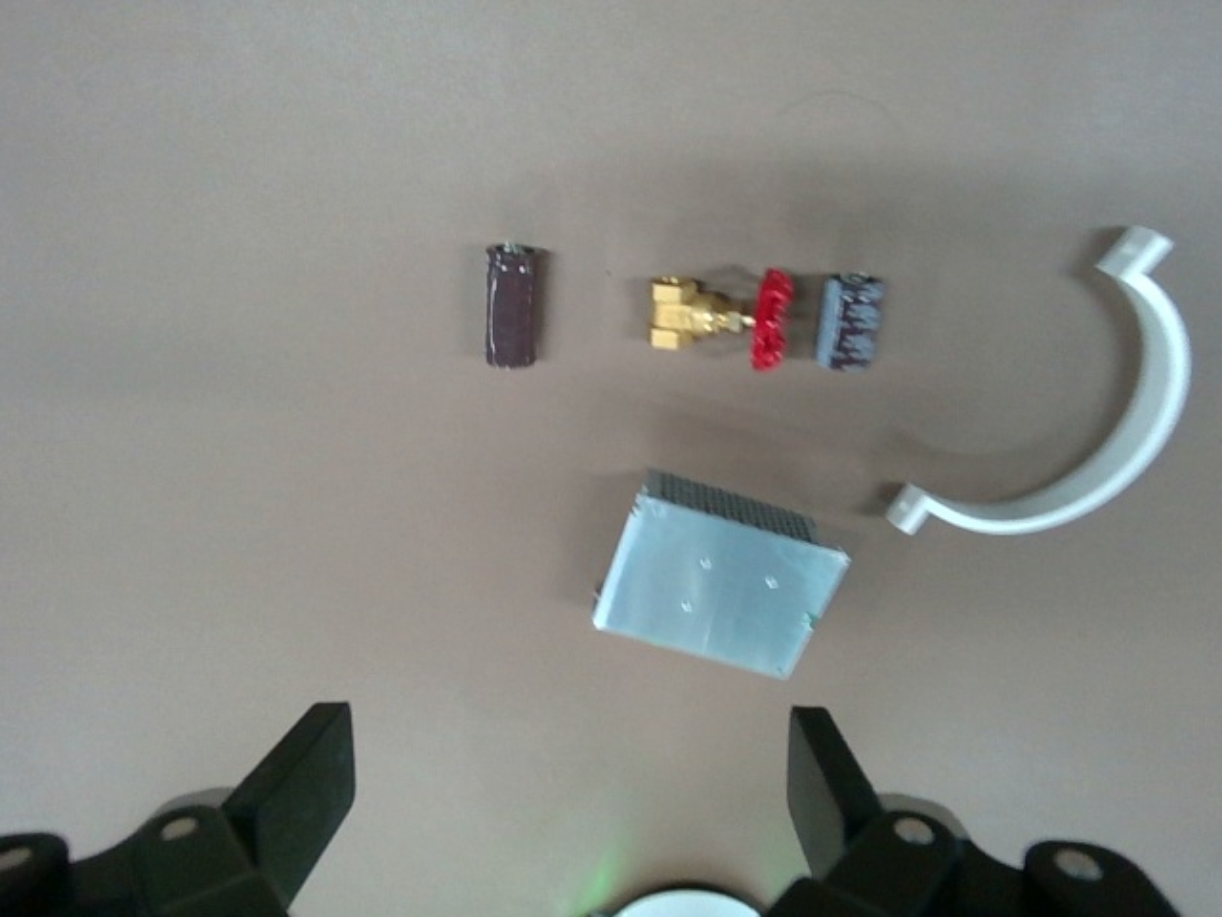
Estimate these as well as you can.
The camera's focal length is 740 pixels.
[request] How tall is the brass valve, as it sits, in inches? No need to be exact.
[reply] ~1 inch
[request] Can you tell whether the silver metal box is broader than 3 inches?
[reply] yes
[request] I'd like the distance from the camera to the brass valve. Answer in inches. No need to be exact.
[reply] ~15 inches
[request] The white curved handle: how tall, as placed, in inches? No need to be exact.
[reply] ~1 inch
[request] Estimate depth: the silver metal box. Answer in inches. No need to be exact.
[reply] ~17 inches
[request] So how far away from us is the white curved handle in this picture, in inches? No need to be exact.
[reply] ~16 inches
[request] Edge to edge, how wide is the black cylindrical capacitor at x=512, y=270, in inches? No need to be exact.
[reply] ~1 inch
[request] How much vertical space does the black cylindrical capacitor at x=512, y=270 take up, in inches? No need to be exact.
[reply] ~1 inch
